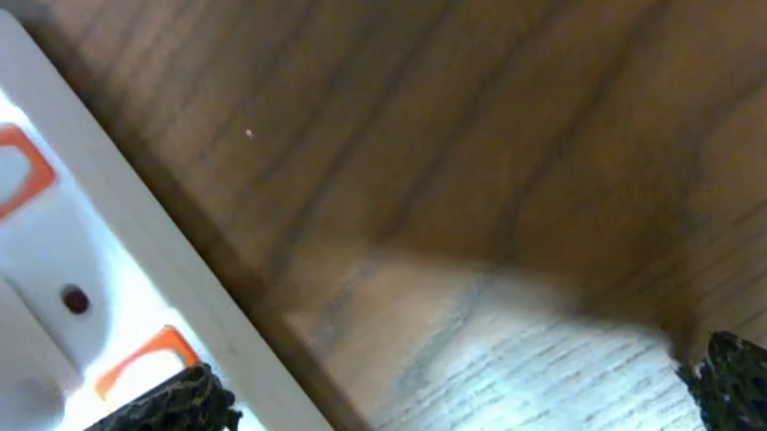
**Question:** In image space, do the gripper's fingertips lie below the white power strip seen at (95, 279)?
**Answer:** yes

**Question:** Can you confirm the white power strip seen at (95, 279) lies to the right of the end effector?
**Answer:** no

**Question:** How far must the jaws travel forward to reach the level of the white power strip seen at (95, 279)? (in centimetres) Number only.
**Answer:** 1.4

